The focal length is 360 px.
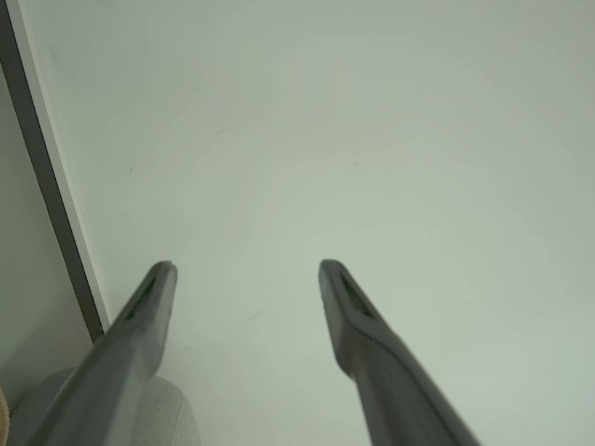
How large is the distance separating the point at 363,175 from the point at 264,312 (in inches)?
15.20

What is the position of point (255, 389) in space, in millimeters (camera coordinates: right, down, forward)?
(-116, 469, 969)

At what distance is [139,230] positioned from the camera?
0.713m

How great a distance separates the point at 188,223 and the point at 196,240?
0.044 metres

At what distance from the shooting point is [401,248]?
756 mm

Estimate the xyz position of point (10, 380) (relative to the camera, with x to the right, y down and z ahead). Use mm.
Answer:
(-539, 298, 568)

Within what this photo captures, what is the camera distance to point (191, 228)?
2.345 feet

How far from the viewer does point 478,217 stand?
0.728m

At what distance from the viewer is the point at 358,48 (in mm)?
576

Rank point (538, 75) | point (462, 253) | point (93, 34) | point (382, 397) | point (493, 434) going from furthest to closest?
point (493, 434), point (462, 253), point (538, 75), point (93, 34), point (382, 397)

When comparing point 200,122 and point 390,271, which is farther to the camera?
point 390,271

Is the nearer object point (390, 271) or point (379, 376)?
point (379, 376)

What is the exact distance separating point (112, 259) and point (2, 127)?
1.102 ft

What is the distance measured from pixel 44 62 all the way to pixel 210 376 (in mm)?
829

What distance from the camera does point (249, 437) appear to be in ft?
3.574

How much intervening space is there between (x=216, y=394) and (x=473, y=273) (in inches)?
29.05

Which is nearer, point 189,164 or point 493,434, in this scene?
point 189,164

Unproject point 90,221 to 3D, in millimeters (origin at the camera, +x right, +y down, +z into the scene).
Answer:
(-440, -5, 698)

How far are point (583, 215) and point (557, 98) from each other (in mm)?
240

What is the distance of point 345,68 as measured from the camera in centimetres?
58.9

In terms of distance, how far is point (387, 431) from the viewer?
0.066m

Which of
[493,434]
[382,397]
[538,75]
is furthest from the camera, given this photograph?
[493,434]

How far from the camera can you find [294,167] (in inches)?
26.11
